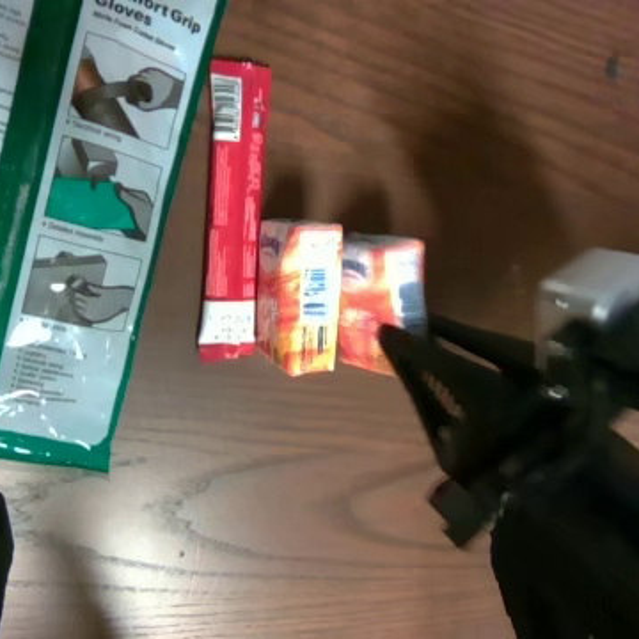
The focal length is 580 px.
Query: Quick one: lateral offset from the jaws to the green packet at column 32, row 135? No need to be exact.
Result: 10 centimetres to the left
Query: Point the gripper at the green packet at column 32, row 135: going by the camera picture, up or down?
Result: up
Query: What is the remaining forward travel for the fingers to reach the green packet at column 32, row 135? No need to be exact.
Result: 20 centimetres
